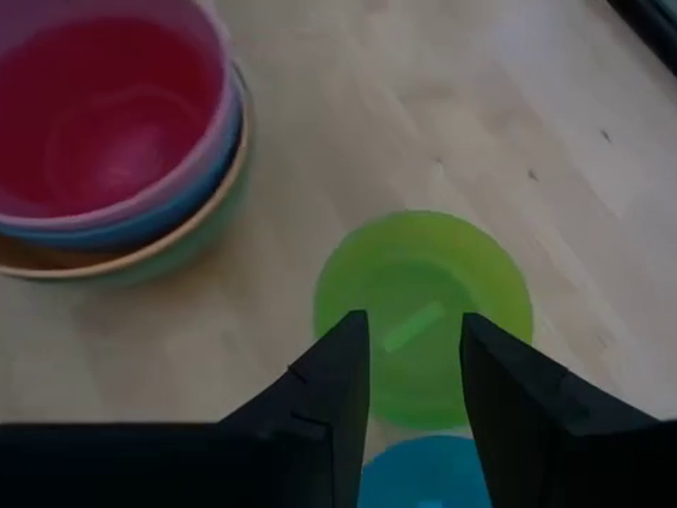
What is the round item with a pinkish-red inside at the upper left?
It is a bowl, sitting on top of a stack of other bowls.
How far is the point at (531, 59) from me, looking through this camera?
364 mm.
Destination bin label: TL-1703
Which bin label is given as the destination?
The destination bin label is TL-1703.
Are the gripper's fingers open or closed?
The gripper is open, with a gap between its fingers.
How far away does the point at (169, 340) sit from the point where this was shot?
That's 287 mm.
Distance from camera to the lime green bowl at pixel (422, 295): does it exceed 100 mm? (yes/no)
Yes
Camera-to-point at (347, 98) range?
Approximately 349 mm.
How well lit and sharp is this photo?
Dim and slightly blurry.
